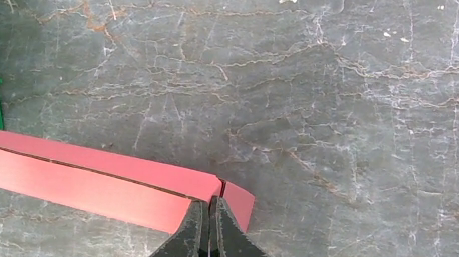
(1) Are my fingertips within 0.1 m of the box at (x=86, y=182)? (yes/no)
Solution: Yes.
